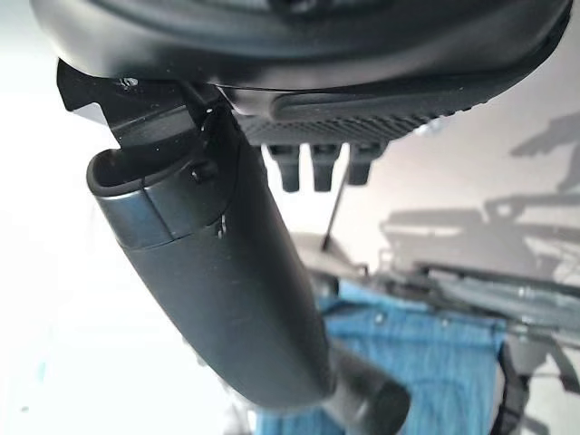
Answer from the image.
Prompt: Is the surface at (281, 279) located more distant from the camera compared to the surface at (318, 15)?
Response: Yep.

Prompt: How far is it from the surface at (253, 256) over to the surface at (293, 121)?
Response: ~1.3 in.

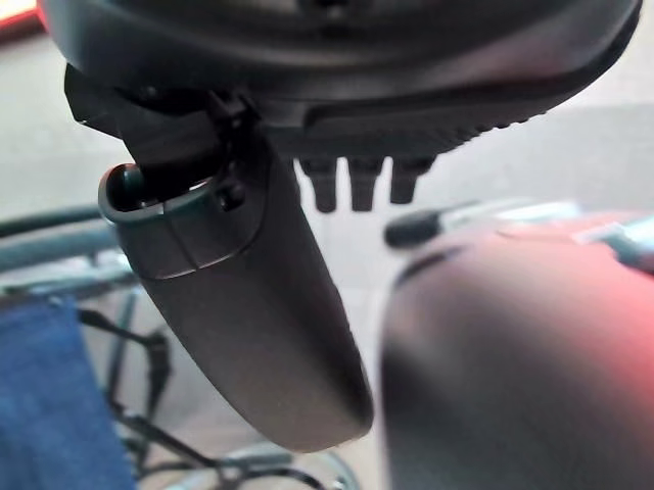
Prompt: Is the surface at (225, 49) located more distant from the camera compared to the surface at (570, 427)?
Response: Nope.

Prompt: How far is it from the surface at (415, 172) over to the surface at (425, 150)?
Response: ~2.5 in.

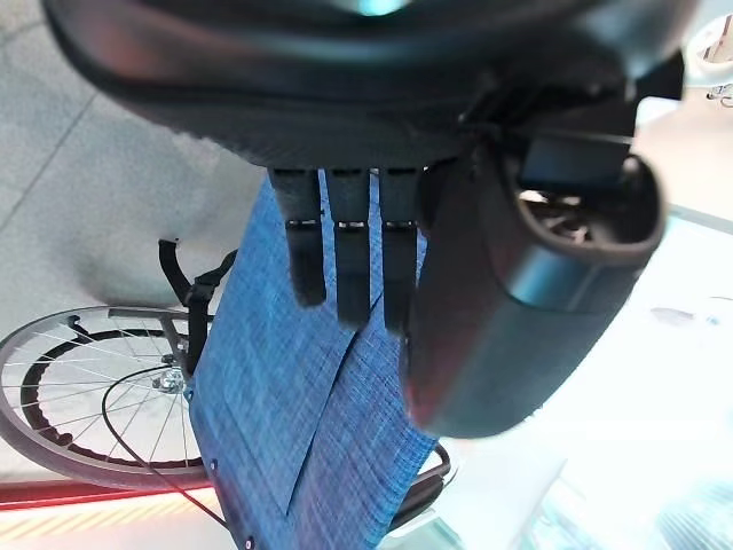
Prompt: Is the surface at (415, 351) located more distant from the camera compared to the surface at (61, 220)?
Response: Nope.

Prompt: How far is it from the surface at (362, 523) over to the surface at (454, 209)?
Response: ~14.2 in.

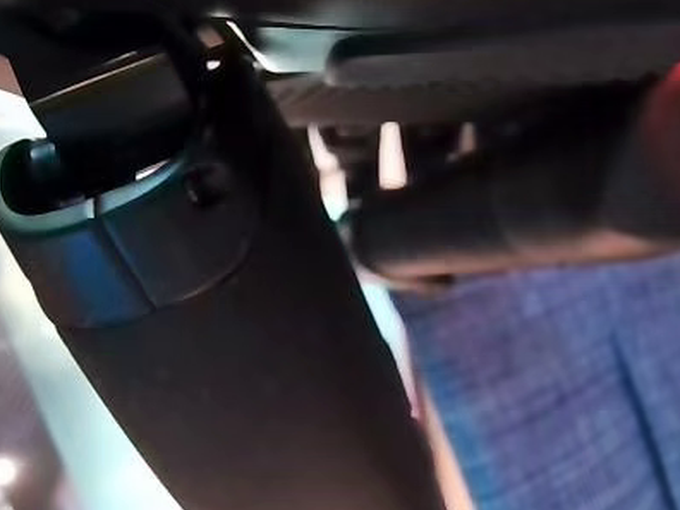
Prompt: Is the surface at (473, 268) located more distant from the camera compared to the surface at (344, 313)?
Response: Yep.

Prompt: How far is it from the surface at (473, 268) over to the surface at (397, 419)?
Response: ~2.1 in.

